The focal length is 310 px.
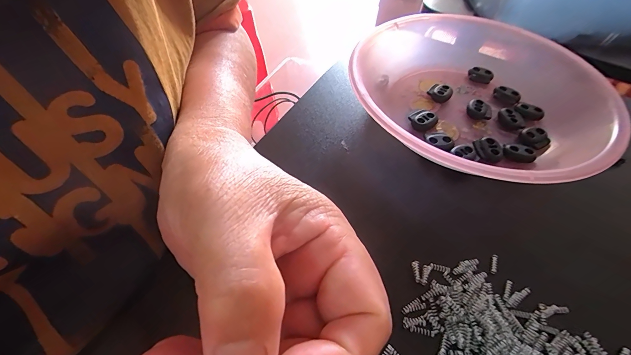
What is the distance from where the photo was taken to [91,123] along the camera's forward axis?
134 mm

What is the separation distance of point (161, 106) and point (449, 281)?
0.18 meters

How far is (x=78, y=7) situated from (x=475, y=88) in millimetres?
288

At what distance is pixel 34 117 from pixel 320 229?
121 mm

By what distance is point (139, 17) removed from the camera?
14.4cm

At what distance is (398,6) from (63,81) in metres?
1.32

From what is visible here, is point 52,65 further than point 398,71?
No

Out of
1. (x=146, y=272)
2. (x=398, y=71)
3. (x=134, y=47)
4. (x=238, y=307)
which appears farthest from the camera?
(x=398, y=71)

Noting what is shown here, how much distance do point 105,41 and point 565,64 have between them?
0.34 m

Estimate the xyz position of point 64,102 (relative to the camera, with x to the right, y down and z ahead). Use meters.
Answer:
(-0.103, -0.031, 0.128)

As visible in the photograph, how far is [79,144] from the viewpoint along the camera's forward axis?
13.3cm

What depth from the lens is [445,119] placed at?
25.4cm

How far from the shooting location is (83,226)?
0.13 metres

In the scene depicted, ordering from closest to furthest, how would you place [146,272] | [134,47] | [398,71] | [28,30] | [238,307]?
[238,307], [28,30], [134,47], [146,272], [398,71]

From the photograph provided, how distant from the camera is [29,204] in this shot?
0.12 m

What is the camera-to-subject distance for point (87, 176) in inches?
5.35

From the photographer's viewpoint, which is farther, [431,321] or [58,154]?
[431,321]

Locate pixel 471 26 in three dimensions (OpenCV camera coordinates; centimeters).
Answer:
(15.8, -15.2, 31.4)

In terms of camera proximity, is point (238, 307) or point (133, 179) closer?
point (238, 307)

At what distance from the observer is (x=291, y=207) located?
11.4 cm

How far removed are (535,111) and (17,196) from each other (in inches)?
12.98

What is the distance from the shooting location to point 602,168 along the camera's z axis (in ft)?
0.58

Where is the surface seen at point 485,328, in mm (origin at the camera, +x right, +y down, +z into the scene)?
(82, 73, 150)
